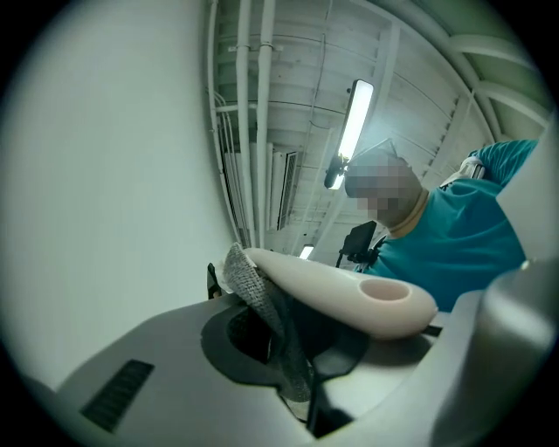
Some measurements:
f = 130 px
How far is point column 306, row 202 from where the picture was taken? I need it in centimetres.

~200.9 centimetres.

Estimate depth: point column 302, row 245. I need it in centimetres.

~285.2 centimetres.

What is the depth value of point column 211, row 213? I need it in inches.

~49.2 inches.

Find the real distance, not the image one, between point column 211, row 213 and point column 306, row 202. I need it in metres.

~1.360 metres.

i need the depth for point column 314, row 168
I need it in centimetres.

~159.4 centimetres.

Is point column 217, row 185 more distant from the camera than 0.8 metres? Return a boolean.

True

